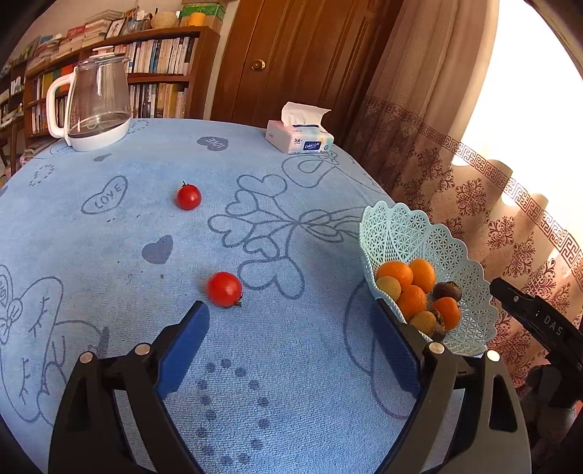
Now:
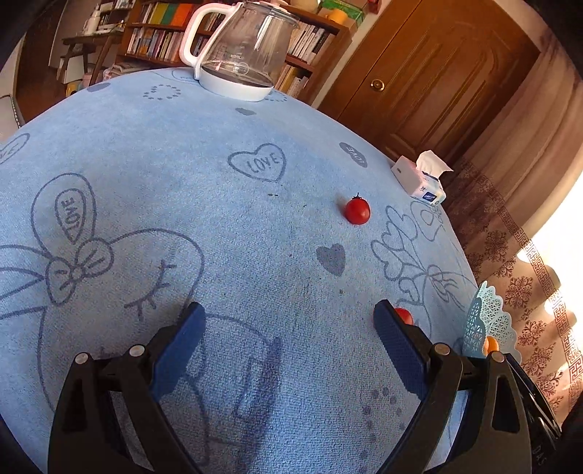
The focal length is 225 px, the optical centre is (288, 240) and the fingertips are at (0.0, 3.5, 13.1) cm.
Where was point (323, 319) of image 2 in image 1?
[142, 304]
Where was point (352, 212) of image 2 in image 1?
[183, 201]
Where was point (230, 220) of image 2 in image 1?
[78, 254]
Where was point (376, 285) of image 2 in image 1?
[210, 257]
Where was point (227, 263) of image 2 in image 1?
[75, 284]
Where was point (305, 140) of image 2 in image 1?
[152, 155]
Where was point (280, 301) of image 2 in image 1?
[108, 299]
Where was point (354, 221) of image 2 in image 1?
[188, 208]
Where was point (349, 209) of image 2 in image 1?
[179, 199]
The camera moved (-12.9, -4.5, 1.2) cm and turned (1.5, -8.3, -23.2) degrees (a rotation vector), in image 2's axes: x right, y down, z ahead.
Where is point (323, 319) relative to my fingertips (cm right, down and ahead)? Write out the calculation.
In image 1: (142, 304)
Lens distortion: too large to triangulate
Depth: about 14.9 cm
Right of the camera: about 2.4 cm
Down from the camera: about 5.5 cm
From the fingertips = (right, down, depth) - fingertips = (2.4, 5.5, 14.9) - (0.0, 3.5, 13.1) = (2.4, 2.0, 1.8) cm
Between the fingers? no
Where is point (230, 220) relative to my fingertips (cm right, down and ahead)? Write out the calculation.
In image 1: (78, 254)
Lens distortion: too large to triangulate
Depth: about 16.4 cm
Right of the camera: about -4.4 cm
Down from the camera: about -1.5 cm
From the fingertips = (right, down, depth) - fingertips = (-4.4, -1.5, 16.4) - (0.0, 3.5, 13.1) = (-4.4, -5.0, 3.3) cm
Between the fingers? no
